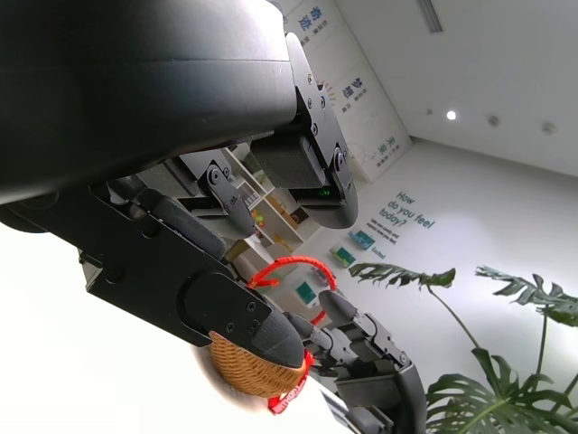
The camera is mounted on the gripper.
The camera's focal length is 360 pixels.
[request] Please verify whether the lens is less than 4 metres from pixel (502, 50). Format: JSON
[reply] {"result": true}
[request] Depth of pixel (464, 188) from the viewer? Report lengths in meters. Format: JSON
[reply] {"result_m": 3.19}
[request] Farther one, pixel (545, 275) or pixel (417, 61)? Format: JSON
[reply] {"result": "pixel (417, 61)"}
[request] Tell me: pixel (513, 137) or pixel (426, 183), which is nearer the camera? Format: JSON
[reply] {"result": "pixel (513, 137)"}
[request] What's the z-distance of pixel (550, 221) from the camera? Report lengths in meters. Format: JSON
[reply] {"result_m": 2.51}
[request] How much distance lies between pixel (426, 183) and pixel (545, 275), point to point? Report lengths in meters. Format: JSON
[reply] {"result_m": 1.44}
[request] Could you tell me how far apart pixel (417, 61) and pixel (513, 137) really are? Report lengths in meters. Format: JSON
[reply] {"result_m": 0.98}
